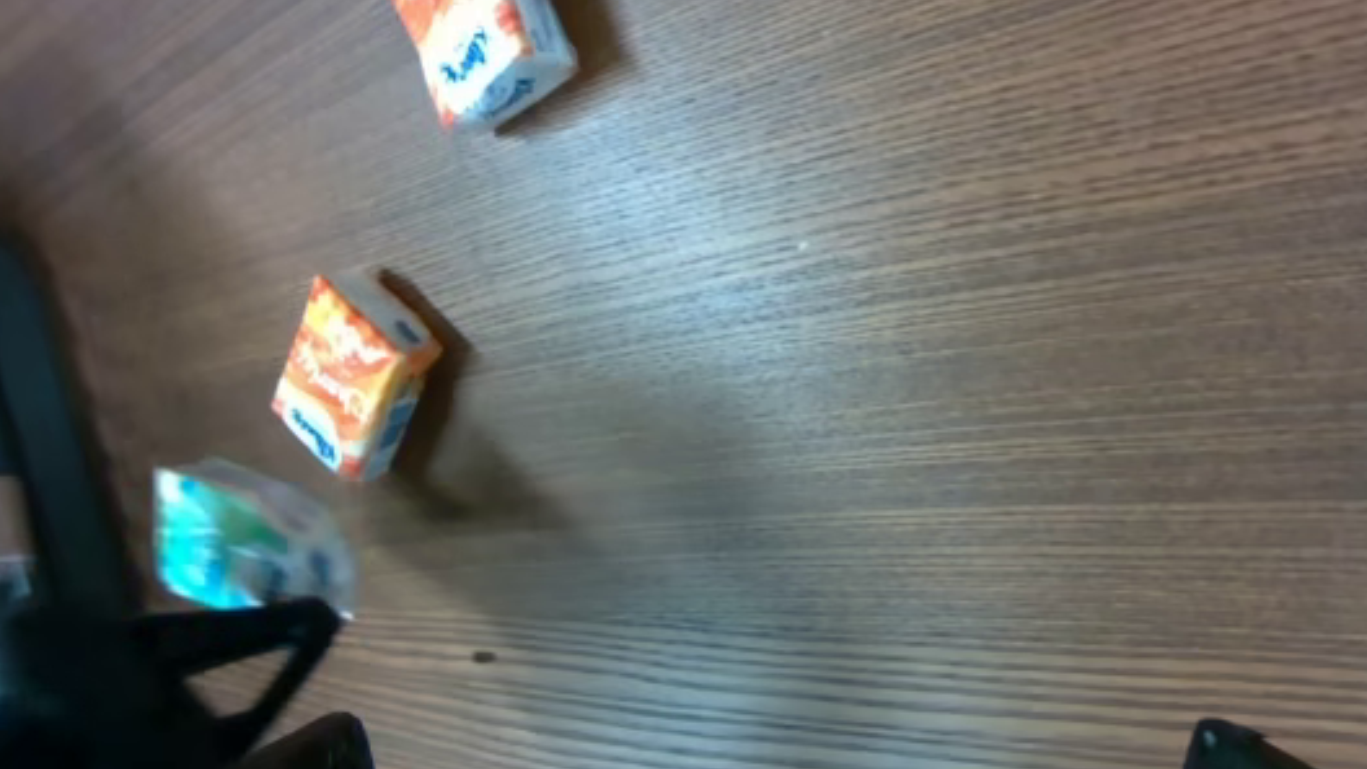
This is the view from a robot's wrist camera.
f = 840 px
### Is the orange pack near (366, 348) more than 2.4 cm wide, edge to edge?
yes

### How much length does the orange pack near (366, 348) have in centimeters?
7.6

